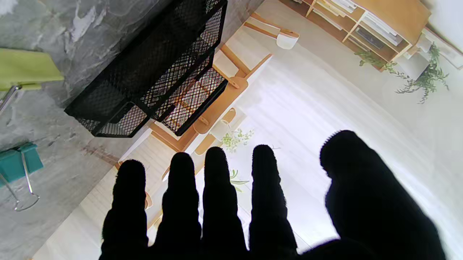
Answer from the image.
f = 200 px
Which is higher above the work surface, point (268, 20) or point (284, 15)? Point (284, 15)
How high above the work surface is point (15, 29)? 0.0 centimetres
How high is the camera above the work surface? 12.6 centimetres
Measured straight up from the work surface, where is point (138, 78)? 2.5 centimetres
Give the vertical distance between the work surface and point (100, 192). 1.9 centimetres
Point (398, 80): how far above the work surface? 37.4 centimetres
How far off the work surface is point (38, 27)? 0.0 centimetres
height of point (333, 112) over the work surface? 31.0 centimetres
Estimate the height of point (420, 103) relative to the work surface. 44.5 centimetres
